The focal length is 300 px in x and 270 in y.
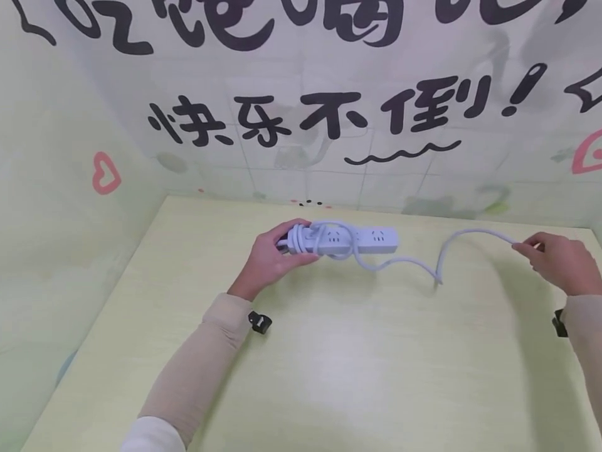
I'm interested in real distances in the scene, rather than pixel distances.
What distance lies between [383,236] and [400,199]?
228mm

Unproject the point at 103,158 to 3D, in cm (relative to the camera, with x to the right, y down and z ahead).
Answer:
(-34.5, -13.1, 52.5)

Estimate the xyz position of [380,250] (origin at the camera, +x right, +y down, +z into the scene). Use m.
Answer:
(0.126, 0.043, 0.471)

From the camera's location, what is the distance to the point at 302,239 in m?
0.47

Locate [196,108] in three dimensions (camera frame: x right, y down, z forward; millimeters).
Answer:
(-175, -218, 505)

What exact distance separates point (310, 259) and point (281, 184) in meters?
0.27

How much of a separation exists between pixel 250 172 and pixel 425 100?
0.37m

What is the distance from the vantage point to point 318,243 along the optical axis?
465 millimetres

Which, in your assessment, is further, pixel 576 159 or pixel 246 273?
pixel 576 159

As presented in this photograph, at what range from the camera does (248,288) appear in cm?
45.5

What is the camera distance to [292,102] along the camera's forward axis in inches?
19.01

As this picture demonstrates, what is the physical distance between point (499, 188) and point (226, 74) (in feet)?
1.83

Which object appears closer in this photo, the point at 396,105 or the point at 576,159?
the point at 396,105

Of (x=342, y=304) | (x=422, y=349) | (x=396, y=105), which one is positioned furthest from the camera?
(x=342, y=304)

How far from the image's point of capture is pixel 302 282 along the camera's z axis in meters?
0.61

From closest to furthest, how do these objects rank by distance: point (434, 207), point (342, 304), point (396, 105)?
point (396, 105) → point (342, 304) → point (434, 207)

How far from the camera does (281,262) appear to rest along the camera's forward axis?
0.46m

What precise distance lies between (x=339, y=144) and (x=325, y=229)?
18.1 cm

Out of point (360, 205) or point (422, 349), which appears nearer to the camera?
point (422, 349)

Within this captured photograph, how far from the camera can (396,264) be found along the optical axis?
628 millimetres

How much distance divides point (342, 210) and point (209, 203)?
32.6 centimetres

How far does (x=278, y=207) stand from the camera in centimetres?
75.0

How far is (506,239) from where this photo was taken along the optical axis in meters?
0.56
